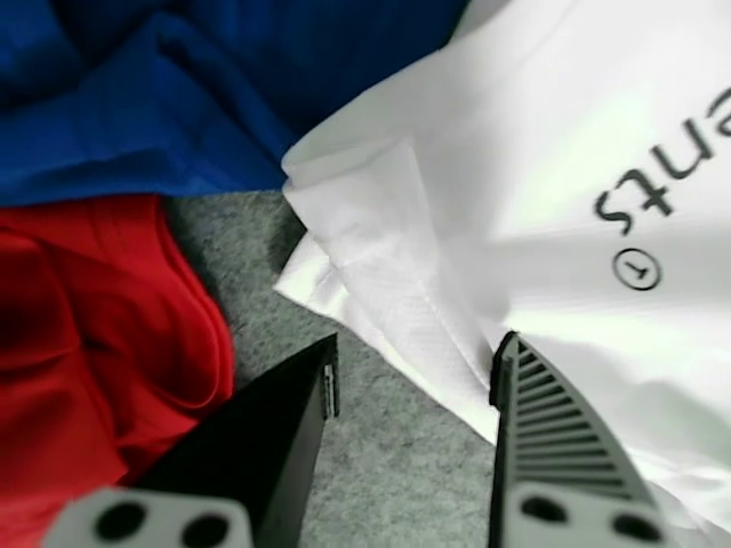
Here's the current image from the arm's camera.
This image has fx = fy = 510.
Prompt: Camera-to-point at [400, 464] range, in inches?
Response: 7.5 in

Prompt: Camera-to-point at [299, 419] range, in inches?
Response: 3.9 in

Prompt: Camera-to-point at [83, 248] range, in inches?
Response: 5.3 in

